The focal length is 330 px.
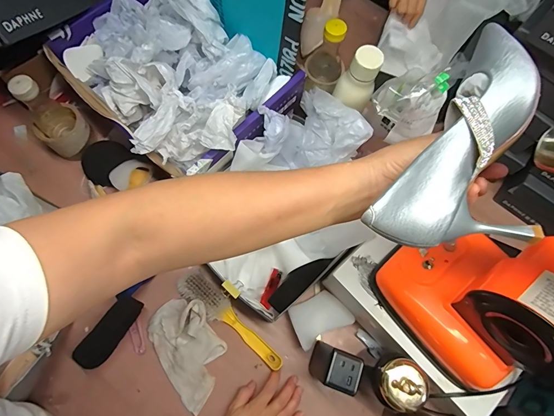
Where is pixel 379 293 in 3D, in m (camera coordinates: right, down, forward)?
(0.161, 0.135, 0.534)

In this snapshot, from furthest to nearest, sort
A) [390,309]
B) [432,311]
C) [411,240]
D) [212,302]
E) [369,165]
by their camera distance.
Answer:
[212,302]
[390,309]
[432,311]
[369,165]
[411,240]

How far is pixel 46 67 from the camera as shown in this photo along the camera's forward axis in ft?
2.19

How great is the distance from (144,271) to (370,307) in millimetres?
379

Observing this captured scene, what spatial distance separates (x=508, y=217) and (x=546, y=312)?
1.594 feet

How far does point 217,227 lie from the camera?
0.27m

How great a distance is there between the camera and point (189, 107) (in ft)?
1.92

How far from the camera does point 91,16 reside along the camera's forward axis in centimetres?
63.3

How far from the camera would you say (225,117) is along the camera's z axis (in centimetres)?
52.1

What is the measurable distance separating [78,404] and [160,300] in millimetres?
207

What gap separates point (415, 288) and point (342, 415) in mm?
272

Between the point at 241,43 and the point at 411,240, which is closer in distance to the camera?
the point at 411,240

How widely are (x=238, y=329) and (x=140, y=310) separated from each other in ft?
0.59

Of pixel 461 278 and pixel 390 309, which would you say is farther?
pixel 390 309

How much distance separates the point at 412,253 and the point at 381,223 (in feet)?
0.93

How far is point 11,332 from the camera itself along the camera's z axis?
18.2cm

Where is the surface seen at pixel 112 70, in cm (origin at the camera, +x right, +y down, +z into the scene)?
(-27.4, -22.8, 54.7)

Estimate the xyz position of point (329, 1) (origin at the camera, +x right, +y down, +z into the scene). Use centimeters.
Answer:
(12.9, -51.1, 83.6)

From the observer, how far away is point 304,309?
2.011 ft

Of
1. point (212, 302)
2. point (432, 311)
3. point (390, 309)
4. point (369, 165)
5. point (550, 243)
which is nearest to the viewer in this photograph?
point (369, 165)

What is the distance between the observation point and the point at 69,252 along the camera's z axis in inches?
8.56

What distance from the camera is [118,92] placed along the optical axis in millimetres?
574

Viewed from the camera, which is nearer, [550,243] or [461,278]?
[550,243]
